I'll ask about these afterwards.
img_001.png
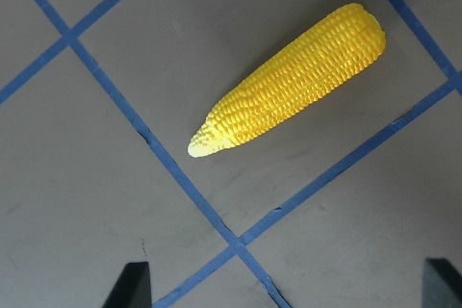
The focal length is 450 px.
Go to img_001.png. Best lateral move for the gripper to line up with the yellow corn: right.
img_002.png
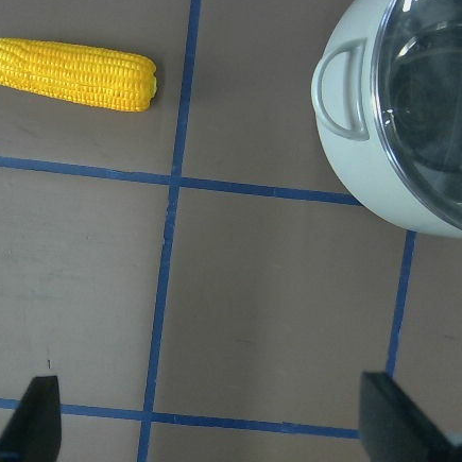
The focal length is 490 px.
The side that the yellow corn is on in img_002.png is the left.
